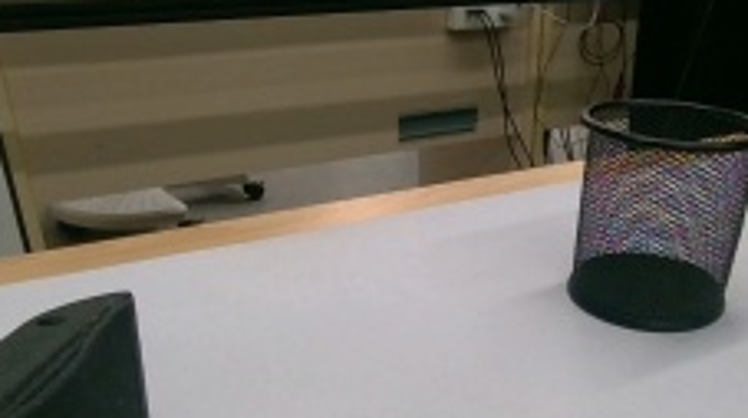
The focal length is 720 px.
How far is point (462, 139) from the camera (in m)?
1.751
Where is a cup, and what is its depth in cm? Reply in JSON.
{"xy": [670, 149], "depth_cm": 31.7}
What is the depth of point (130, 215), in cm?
192.3
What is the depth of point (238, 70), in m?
1.439
